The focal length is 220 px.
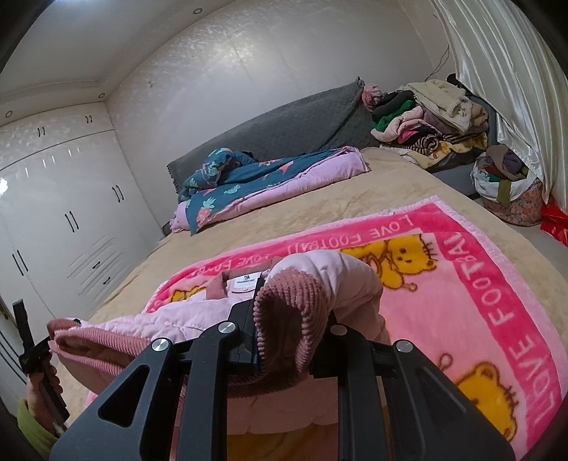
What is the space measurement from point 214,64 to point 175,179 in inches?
53.86

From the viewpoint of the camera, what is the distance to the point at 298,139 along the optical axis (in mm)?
1821

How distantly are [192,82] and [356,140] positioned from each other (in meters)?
1.871

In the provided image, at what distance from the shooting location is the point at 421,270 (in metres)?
0.371

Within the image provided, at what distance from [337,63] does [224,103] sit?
4.036 ft

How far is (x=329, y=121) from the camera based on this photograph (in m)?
1.711

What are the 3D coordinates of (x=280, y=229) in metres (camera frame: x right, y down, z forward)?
(-0.008, -0.013, 0.901)

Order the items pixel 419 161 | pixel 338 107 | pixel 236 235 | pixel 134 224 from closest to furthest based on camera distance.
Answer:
1. pixel 236 235
2. pixel 419 161
3. pixel 338 107
4. pixel 134 224

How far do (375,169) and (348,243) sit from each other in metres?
0.717

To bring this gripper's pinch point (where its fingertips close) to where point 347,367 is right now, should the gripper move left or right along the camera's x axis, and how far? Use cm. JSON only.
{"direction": "right", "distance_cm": 1.9}

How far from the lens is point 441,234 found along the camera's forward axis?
403mm

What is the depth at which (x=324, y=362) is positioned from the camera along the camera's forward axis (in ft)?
0.217

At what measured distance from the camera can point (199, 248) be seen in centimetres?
113.3

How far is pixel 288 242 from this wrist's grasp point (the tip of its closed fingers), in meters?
0.583

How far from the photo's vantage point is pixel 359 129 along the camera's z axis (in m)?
1.682

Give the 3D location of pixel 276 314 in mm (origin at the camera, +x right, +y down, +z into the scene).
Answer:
(-2, 29, 74)

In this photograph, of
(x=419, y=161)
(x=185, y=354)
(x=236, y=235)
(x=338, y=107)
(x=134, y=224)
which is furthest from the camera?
(x=134, y=224)

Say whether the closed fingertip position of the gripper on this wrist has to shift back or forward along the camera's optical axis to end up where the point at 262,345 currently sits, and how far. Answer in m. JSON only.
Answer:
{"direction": "back", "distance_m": 0.059}

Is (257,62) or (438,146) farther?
(257,62)

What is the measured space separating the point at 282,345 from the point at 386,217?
0.616m

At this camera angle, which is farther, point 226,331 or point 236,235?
point 236,235

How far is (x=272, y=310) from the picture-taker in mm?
74

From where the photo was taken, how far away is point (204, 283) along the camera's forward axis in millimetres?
693

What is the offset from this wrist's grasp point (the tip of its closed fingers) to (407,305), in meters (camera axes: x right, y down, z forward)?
(0.219, 0.093, 0.193)

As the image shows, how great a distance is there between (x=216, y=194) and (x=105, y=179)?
1.906 m

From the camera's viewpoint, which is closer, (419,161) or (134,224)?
(419,161)

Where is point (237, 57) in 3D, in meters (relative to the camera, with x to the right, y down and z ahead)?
(-0.469, -1.824, 1.694)
